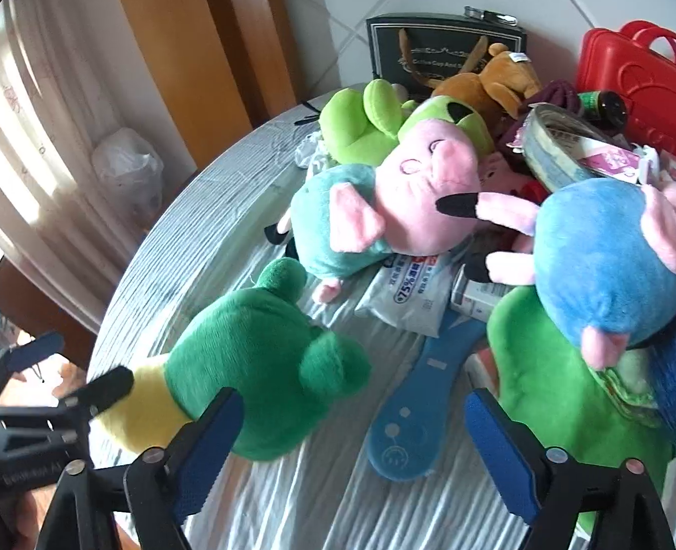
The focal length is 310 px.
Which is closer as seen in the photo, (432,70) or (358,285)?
(358,285)

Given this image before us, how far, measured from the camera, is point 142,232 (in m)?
1.181

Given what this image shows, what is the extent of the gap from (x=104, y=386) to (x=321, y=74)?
76.3 cm

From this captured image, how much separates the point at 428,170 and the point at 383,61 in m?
0.413

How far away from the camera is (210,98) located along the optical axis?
0.630 m

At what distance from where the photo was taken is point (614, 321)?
9.5 centimetres

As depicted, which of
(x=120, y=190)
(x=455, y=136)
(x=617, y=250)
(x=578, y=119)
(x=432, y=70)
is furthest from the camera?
(x=120, y=190)

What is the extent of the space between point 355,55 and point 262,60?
0.203 meters

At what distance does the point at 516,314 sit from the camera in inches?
6.69

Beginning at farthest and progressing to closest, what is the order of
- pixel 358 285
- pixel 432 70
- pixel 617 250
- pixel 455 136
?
pixel 432 70, pixel 358 285, pixel 455 136, pixel 617 250

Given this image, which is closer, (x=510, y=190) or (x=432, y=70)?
(x=510, y=190)

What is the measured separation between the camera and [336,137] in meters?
0.329

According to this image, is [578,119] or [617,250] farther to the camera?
[578,119]

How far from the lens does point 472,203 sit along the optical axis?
169 mm

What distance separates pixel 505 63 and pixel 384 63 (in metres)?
0.251

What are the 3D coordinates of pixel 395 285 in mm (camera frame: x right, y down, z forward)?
(47, 8, 251)

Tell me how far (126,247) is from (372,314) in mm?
1287

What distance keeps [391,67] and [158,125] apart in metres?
0.915

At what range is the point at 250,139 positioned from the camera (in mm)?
525

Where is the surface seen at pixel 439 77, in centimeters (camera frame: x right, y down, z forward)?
(17.2, -35.5, 44.7)

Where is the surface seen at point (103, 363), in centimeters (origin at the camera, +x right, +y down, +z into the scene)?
(-29.0, 9.9, 28.6)

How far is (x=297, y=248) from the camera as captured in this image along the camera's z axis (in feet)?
0.911

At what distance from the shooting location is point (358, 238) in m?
0.216
